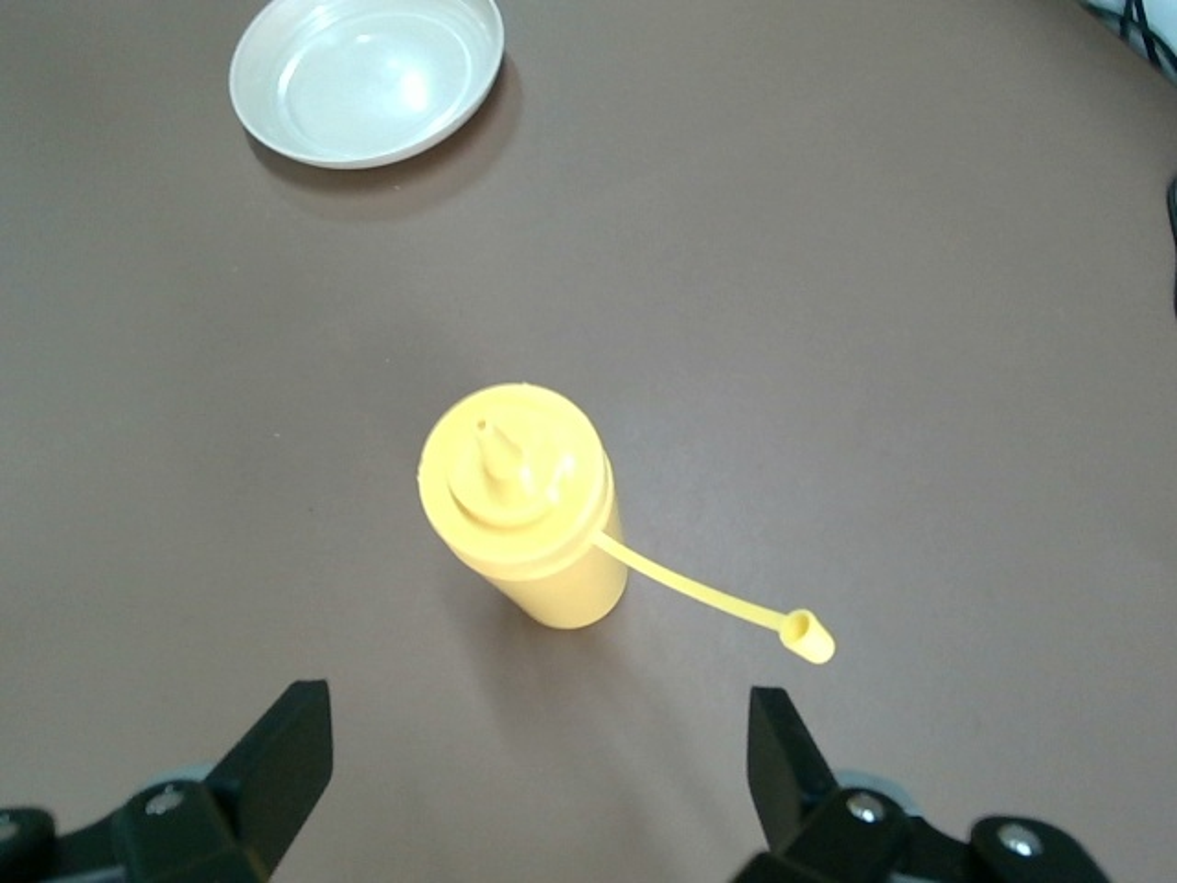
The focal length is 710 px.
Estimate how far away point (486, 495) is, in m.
0.216
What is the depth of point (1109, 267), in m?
0.411
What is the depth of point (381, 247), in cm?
46.6
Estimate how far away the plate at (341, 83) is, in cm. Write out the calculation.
Real size: about 19.1 cm
Opposite edges: (230, 84), (490, 84)
Size in pixels = 490 - 230 = 260 px
Distance from the camera = focal length * real size / size in pixels = 710 * 19.1 / 260 = 52.2 cm
